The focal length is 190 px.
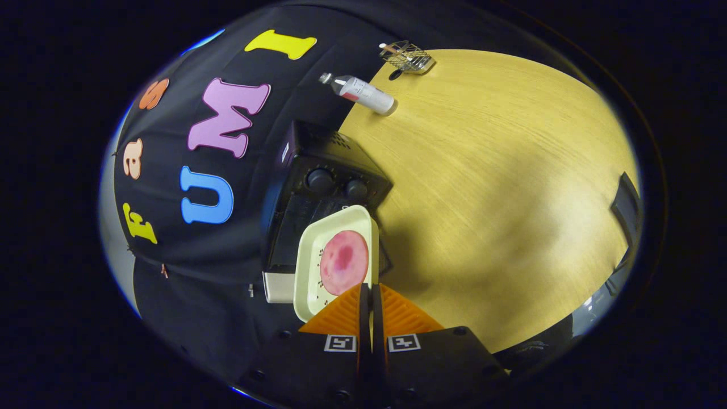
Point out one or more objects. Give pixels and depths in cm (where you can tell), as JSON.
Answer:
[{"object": "black toaster oven", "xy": [323, 187], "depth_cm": 26.2}, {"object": "cream rectangular plastic tray", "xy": [309, 272]}, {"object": "pale wooden table", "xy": [500, 199], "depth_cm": 20.2}, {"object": "wire basket", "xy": [409, 56]}, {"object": "white bottle", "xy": [363, 94], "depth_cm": 32.7}]

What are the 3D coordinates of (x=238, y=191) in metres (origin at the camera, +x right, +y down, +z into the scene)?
(-0.600, -0.110, 0.700)

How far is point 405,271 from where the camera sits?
0.32 m

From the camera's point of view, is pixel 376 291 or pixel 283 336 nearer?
pixel 283 336

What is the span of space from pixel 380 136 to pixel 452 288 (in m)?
0.40

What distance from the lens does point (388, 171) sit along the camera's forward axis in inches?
15.00

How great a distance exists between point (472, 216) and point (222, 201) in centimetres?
96.3

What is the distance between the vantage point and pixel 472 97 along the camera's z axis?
0.22 metres

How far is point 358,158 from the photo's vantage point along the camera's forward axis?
31.8 cm

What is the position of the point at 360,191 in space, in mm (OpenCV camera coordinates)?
(-14, -39, 298)

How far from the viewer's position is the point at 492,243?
20.4 cm

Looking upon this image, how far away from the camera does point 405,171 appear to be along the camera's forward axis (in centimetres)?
34.5

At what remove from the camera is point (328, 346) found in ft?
0.19

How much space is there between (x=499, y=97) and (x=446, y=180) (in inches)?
7.79

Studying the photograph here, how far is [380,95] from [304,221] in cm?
35.2

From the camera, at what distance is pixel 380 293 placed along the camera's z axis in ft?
0.40

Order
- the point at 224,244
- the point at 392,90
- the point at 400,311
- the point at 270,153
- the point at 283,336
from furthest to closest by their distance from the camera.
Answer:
the point at 224,244 → the point at 270,153 → the point at 392,90 → the point at 400,311 → the point at 283,336

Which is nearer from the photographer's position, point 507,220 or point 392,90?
point 507,220
